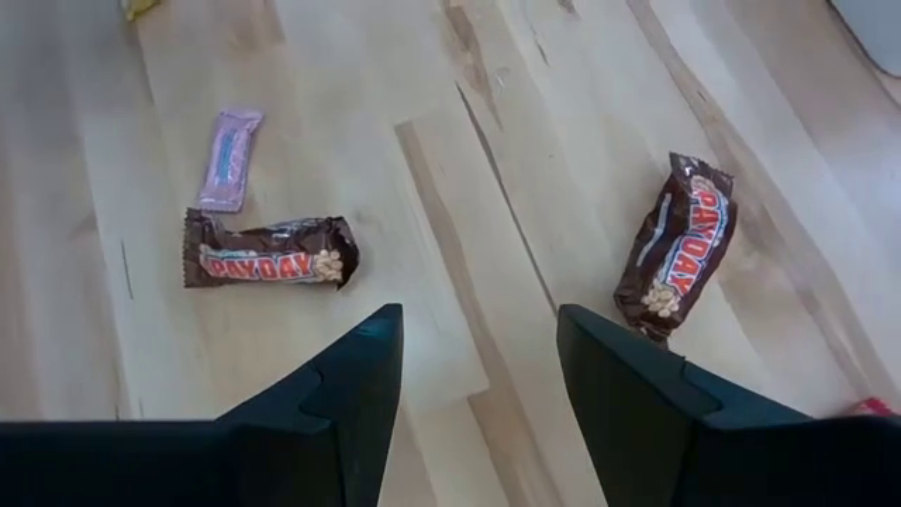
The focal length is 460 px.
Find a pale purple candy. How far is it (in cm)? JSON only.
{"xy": [223, 190], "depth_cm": 25.5}
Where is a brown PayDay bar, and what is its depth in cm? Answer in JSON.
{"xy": [686, 230], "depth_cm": 21.8}
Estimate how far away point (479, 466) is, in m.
0.221
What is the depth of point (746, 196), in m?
0.248
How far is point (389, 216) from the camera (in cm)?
25.2
